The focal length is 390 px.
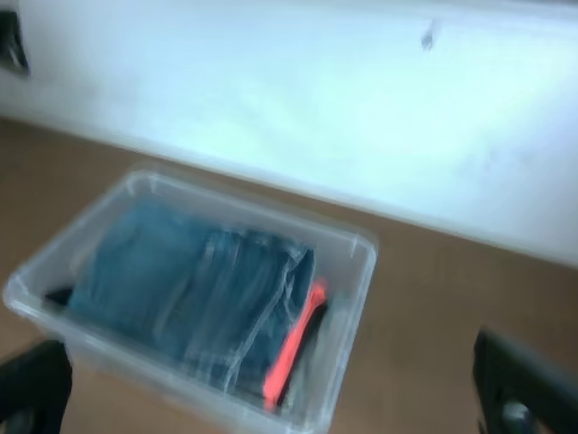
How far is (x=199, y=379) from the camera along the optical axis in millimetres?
400

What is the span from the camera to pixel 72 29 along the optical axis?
0.760 metres

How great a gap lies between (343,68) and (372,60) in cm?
4.8

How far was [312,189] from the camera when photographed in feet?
2.743

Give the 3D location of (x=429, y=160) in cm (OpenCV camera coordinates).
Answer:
(25.0, -10.1, 72.4)

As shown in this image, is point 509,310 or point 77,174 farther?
point 77,174

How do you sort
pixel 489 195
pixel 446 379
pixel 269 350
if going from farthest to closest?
pixel 489 195 > pixel 446 379 > pixel 269 350

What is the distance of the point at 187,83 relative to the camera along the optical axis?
30.20 inches

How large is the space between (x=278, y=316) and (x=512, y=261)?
0.511m

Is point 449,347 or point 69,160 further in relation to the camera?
point 69,160

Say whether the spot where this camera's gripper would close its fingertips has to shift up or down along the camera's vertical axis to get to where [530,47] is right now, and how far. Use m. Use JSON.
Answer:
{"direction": "up", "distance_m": 0.272}

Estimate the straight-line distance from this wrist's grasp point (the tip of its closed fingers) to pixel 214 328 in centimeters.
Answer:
37.2

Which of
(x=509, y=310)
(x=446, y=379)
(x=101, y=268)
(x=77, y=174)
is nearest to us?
(x=101, y=268)

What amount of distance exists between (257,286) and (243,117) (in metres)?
0.409

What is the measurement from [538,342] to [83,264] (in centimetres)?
68.2

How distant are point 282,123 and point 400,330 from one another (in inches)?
16.86

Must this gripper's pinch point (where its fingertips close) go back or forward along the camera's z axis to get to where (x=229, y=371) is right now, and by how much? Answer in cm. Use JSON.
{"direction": "forward", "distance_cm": 30.5}

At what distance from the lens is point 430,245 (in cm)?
76.0

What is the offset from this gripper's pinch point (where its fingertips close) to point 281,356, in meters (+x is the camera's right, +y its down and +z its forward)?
(-0.001, 0.127, 0.359)

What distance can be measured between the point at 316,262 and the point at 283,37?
1.250 ft

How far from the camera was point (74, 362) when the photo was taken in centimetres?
50.3

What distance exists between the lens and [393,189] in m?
0.786

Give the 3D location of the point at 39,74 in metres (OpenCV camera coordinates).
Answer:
(-0.579, -0.331, 0.852)

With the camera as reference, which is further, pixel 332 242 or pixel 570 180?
pixel 570 180

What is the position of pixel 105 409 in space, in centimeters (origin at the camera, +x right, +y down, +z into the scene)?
(-22.8, 23.9, 46.5)

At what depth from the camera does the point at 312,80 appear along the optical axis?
0.695 metres

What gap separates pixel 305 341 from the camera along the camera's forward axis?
49.4 cm
